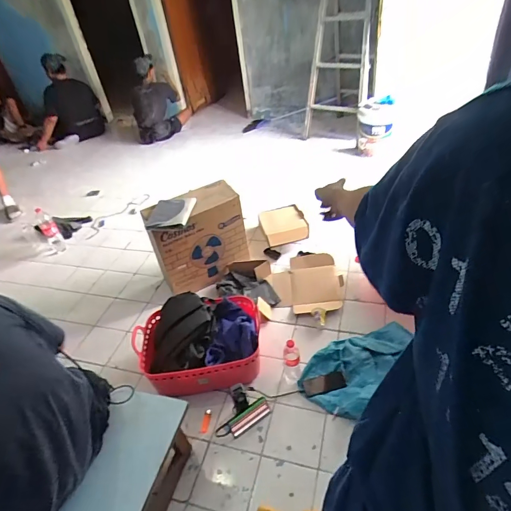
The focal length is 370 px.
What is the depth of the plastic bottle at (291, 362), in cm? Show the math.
Opposite edges: (290, 339), (292, 385)
Physical span ≈ 18.4 cm
Span in pixels = √((292 − 290)² + (385 − 339)²) = 46 px
Distance from the camera = focal length × physical span / span in pixels = 370 × 18.4 / 46 = 148.0 cm
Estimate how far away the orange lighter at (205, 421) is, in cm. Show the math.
Opposite edges: (209, 409), (203, 433)
Physical span ≈ 9.7 cm
Span in pixels = √((209 − 203)² + (433 − 409)²) = 25 px
Distance from the camera = focal length × physical span / span in pixels = 370 × 9.7 / 25 = 143.6 cm
